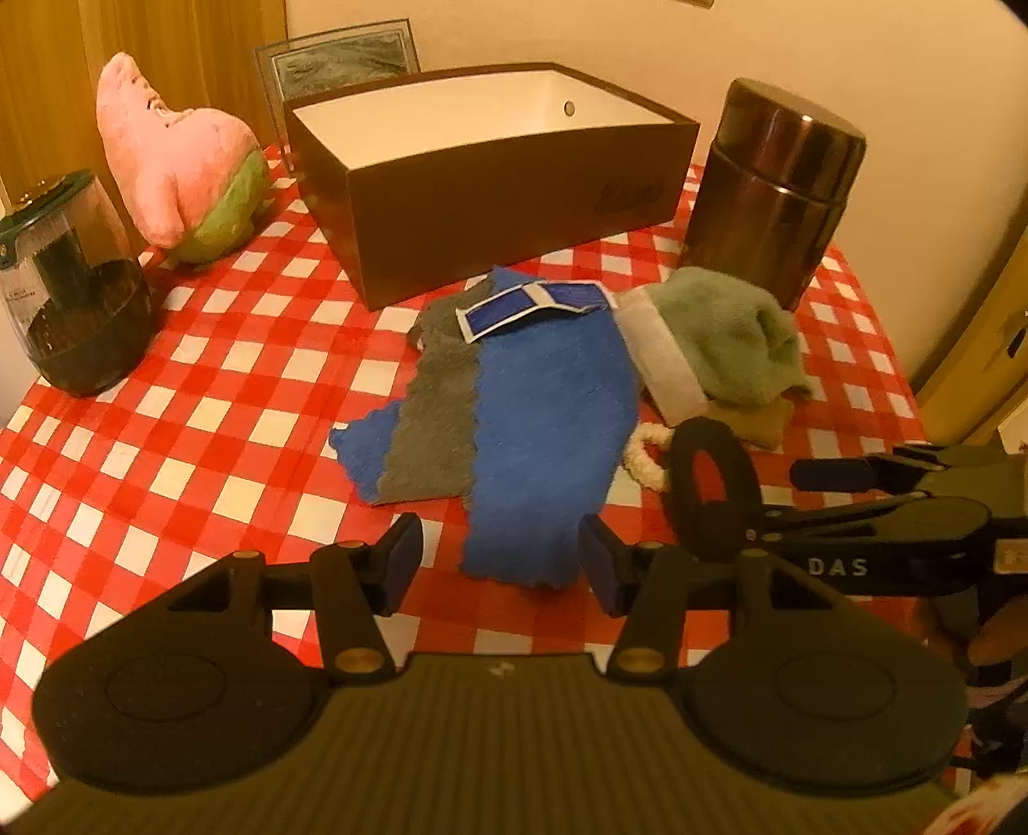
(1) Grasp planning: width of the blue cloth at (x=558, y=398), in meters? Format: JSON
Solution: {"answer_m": 0.075}
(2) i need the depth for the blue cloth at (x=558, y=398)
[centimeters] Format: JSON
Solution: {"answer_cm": 23.9}
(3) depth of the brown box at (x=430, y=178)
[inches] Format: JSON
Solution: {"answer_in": 11.3}
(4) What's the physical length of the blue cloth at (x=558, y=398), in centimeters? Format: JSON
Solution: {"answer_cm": 14.1}
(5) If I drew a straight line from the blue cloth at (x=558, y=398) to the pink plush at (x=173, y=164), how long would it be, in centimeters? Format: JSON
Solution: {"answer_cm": 36.6}
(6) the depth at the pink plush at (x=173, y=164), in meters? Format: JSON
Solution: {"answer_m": 0.294}
